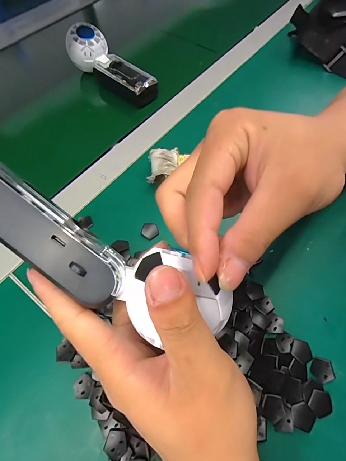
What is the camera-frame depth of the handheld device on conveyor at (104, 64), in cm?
39.1
